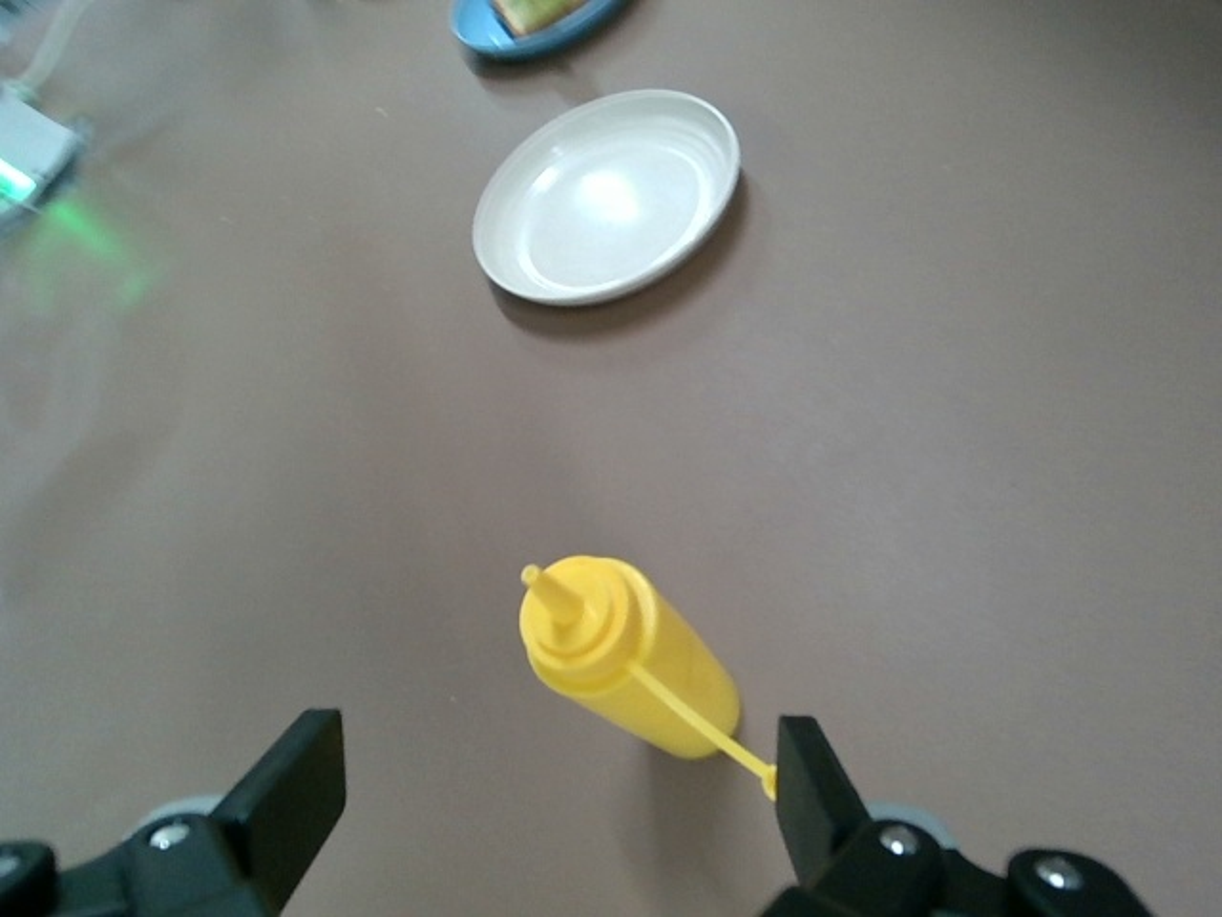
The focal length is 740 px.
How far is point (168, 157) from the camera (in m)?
0.852
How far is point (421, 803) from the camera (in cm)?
37.9
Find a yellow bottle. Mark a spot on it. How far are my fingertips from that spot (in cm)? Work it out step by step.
Where the fingertips would meet: pixel (567, 731), depth ≈ 16.4 cm
Yellow bottle: pixel (608, 644), depth ≈ 22.4 cm
Ahead = object depth - fingertip depth = 22.4 - 16.4 = 6.0 cm
Right of the fingertips ≈ 0.8 cm
Down from the fingertips ≈ -0.4 cm
Straight-line distance = √(ahead² + right² + down²) = √(6.0² + 0.8² + (-0.4)²) = 6.1 cm
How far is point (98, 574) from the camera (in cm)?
55.0
